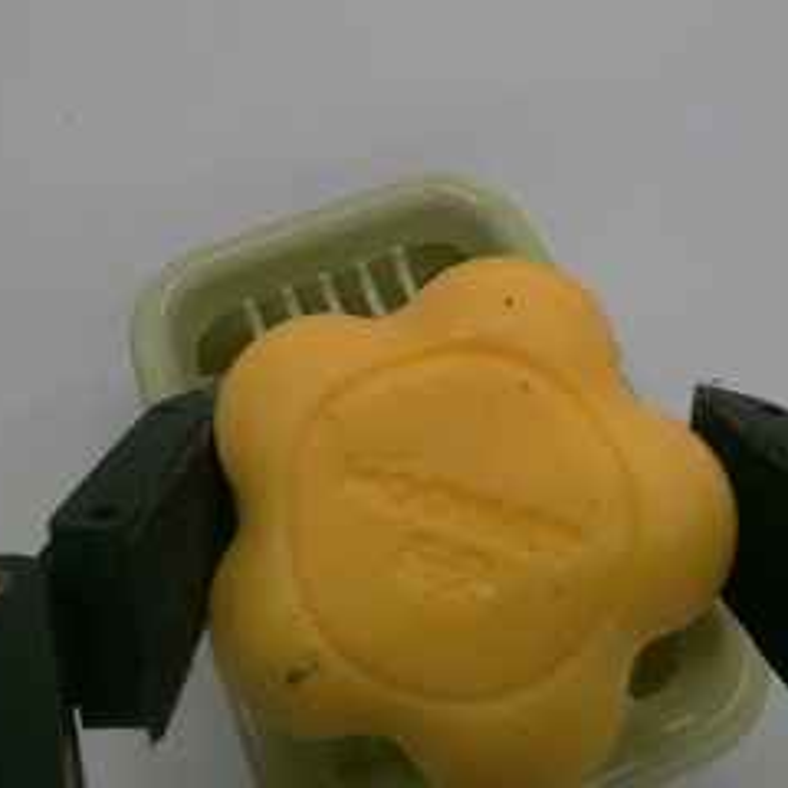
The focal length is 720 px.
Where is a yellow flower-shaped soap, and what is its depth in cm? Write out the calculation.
Location: (487, 520)
Edge pixels: (241, 514), (733, 531)
Size in pixels = √((733 - 241)² + (531 - 514)²) = 492 px
Real size ≈ 5.3 cm
Depth = focal length × real size / size in pixels = 720 × 5.3 / 492 = 7.8 cm
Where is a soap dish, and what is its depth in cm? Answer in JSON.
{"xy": [346, 257], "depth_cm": 15.5}
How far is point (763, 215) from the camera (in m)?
0.186
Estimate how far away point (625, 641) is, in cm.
7.2
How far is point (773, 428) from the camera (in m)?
0.084
